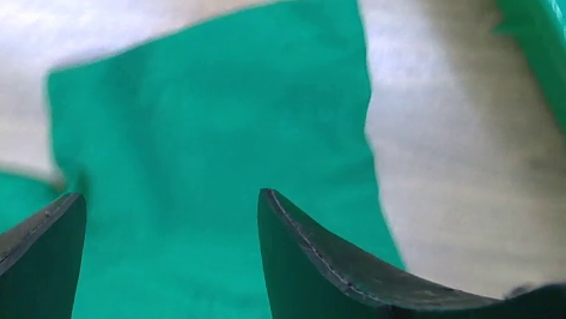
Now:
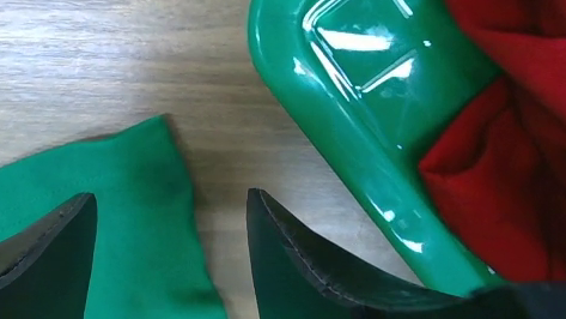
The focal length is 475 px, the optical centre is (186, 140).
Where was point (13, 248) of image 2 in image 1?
on the gripper
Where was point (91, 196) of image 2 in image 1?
on the gripper
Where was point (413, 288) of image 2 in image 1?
on the gripper
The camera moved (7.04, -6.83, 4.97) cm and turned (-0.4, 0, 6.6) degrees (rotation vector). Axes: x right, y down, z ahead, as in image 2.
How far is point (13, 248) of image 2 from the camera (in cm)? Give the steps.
In image 1: it moves with the camera, so can't triangulate
Depth ≈ 9.6 cm
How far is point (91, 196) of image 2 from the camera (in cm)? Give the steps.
In image 1: it moves with the camera, so can't triangulate
Depth ≈ 14.0 cm
